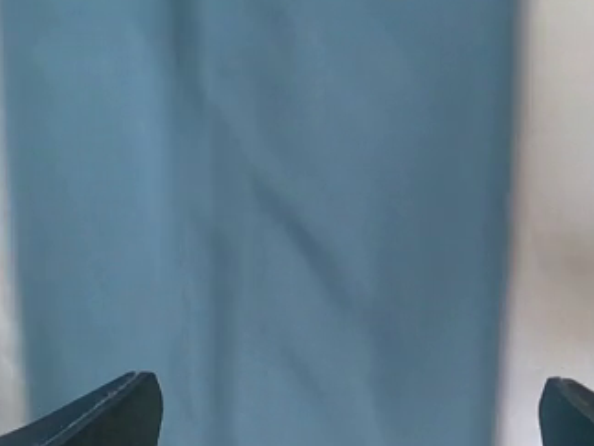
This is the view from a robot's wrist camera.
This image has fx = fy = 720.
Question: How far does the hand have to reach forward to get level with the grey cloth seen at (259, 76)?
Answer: 146 millimeters

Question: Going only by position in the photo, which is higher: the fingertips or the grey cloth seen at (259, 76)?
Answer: the grey cloth seen at (259, 76)

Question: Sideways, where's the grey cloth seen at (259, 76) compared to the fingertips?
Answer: left: 33 millimeters

